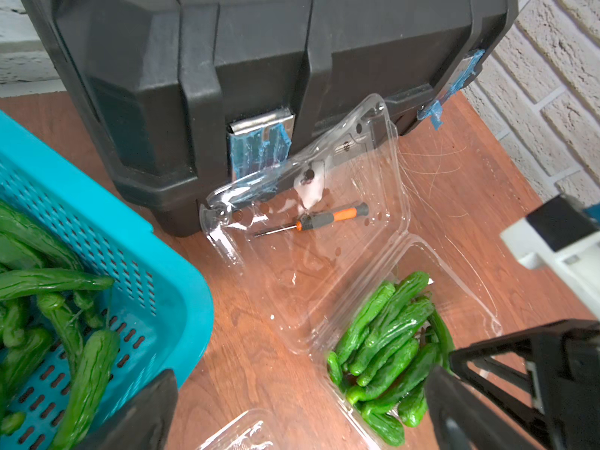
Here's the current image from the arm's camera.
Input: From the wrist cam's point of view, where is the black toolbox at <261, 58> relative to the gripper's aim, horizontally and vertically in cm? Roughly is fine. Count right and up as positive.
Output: [-2, 10]
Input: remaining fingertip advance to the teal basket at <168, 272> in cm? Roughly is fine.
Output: 5
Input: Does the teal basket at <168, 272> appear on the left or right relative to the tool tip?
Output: left
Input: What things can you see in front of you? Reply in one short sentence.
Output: I see green peppers in a blue basket and a clear plastic container, a screwdriver, a black case, part of another clear container and another robot arm's gripper.
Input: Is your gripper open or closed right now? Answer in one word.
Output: Open
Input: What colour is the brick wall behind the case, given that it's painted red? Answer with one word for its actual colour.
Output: White
